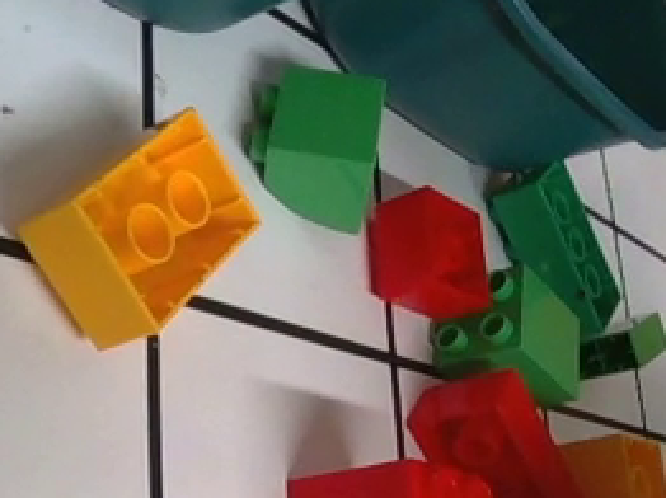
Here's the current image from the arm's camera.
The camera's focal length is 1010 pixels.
The green block @ (316, 135) lies, in relation to the yellow lego @ (128, 250), on the right side of it in the image.
The answer for where the green block @ (316, 135) is vertically in the image relative to the yellow lego @ (128, 250) is up.
